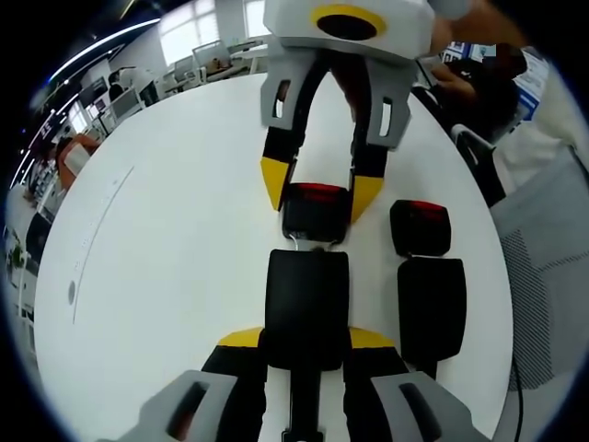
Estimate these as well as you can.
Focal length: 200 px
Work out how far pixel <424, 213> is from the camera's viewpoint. about 13.1 centimeters
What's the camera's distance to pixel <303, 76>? about 9.6 centimeters
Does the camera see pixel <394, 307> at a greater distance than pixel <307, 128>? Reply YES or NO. NO
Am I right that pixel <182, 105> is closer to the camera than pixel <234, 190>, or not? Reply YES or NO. NO
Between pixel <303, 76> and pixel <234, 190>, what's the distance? about 12.8 centimeters
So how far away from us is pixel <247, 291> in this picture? about 13.8 centimeters
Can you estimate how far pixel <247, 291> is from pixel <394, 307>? about 11.2 centimeters
